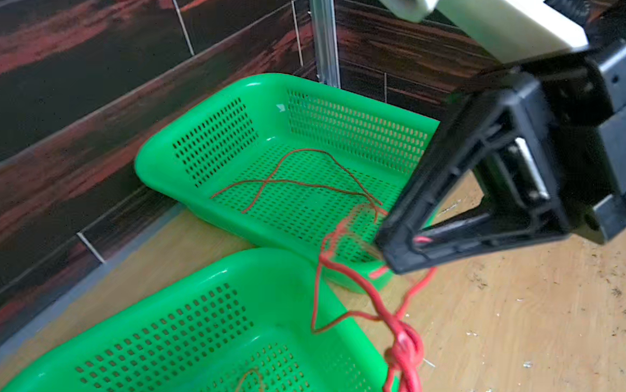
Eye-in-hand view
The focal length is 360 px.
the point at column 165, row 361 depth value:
375 mm.
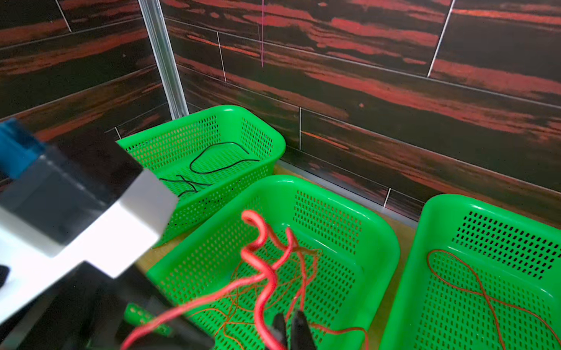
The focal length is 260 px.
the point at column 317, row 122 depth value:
553 mm.
